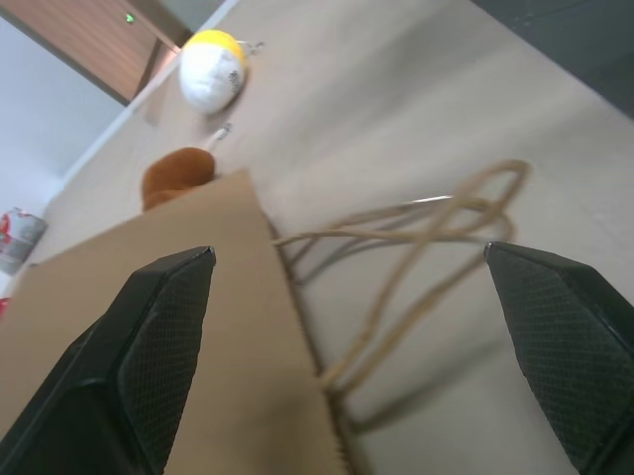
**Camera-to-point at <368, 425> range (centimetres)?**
13.1

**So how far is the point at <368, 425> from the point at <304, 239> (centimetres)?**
10.3

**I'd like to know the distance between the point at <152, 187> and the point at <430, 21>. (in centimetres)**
22.4

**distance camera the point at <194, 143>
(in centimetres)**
39.7

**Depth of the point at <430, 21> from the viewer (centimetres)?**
23.8

